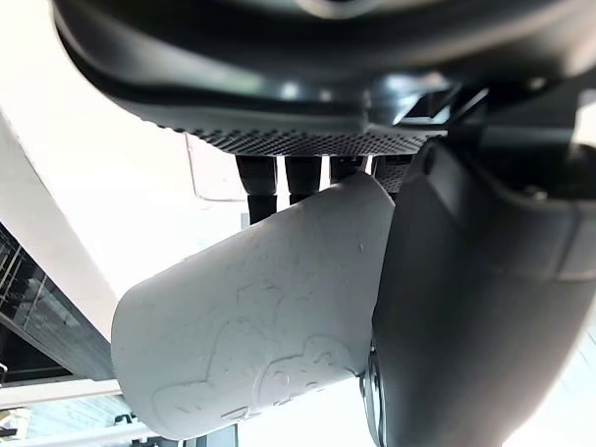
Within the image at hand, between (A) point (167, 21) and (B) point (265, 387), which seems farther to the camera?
(B) point (265, 387)

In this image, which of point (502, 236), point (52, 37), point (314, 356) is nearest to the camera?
point (502, 236)

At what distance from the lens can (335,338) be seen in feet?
0.251

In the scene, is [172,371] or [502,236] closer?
[502,236]

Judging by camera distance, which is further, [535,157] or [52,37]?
[52,37]

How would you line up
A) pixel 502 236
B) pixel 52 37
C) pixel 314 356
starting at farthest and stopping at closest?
pixel 52 37, pixel 314 356, pixel 502 236

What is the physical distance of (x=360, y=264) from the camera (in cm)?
7.9

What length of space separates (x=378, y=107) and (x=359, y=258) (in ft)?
0.138

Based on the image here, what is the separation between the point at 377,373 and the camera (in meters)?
0.067

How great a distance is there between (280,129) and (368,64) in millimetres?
21

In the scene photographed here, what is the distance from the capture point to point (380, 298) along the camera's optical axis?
65mm

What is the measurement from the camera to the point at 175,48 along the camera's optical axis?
0.146 ft

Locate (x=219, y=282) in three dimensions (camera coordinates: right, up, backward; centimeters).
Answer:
(-2.4, -1.8, -8.9)

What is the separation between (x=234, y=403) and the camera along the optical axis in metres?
0.083

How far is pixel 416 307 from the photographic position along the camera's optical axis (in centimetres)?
5.1

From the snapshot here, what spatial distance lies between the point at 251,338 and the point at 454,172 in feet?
0.219

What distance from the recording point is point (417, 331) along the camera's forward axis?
52 mm

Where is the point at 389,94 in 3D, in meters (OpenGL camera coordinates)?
(0.015, 0.021, -0.048)

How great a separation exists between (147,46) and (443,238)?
0.053m

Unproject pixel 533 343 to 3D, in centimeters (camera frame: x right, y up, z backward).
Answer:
(3.6, -1.8, -4.1)

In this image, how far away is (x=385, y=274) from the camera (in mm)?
63

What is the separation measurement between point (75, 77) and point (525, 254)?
0.284 meters
